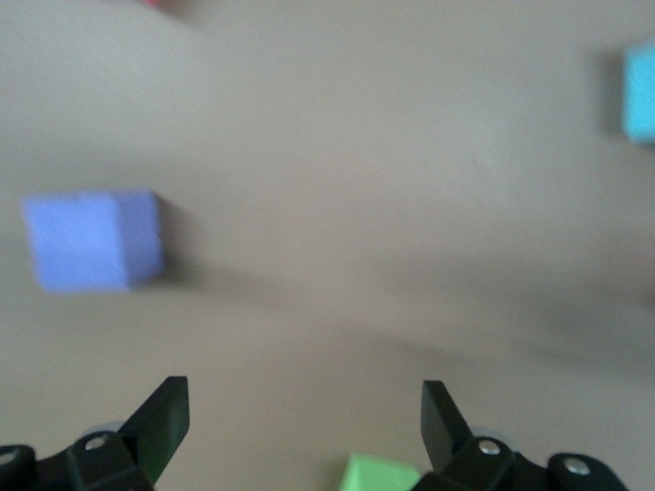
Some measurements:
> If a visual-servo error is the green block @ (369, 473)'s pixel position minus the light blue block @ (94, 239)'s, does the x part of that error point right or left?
right
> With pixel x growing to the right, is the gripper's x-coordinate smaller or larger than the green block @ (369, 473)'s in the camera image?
smaller
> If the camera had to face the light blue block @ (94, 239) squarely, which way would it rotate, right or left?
left
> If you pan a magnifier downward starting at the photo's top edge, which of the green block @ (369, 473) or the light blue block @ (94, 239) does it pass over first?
the light blue block
